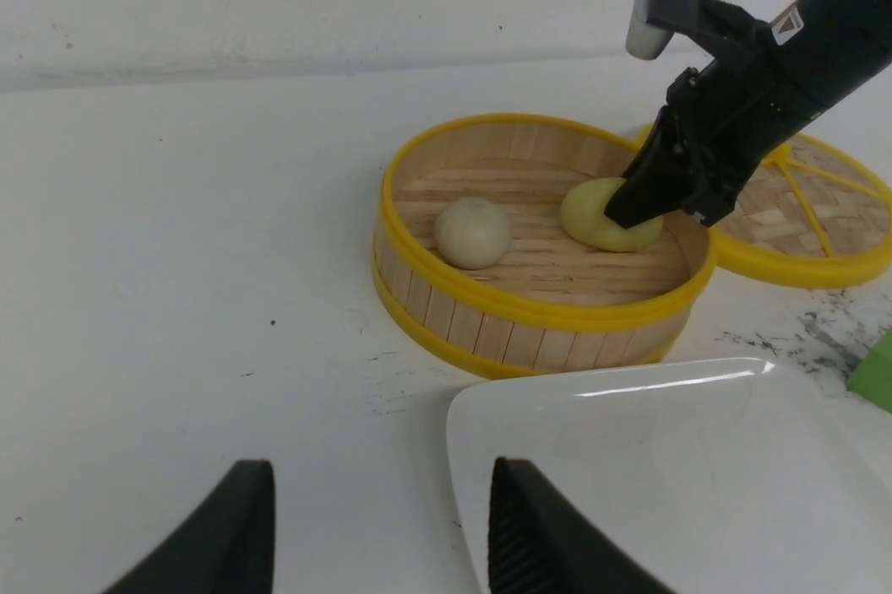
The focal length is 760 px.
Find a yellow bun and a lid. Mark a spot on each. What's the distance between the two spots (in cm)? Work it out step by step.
Yellow bun: at (590, 229), depth ≈ 52.8 cm
Lid: at (803, 233), depth ≈ 58.3 cm
Offset across the image ≈ 17.9 cm
Depth offset = 58.3 − 52.8 = 5.5 cm
Straight-line distance = √(offset across the image² + depth offset²) = √(17.9² + 5.5²) = 18.7 cm
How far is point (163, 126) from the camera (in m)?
0.661
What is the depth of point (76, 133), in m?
0.643
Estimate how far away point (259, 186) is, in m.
0.611
